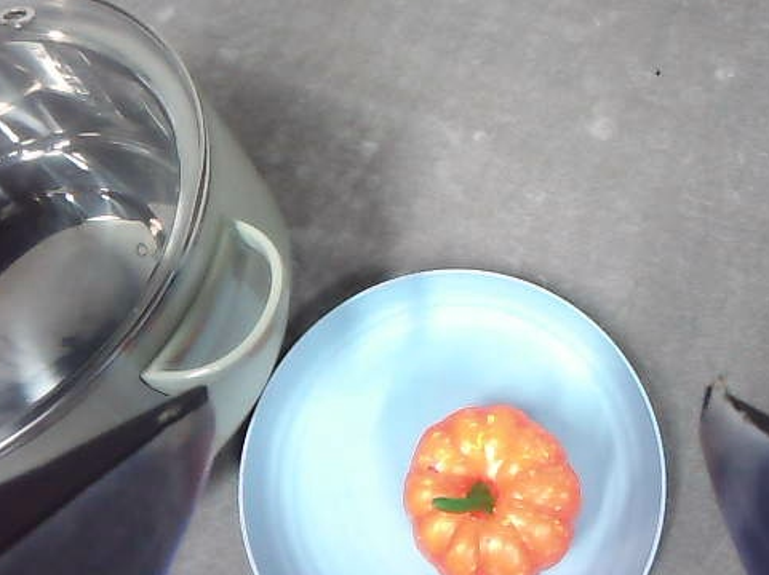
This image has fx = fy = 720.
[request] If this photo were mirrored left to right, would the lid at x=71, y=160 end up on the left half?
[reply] no
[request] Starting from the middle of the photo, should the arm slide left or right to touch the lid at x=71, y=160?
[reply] left
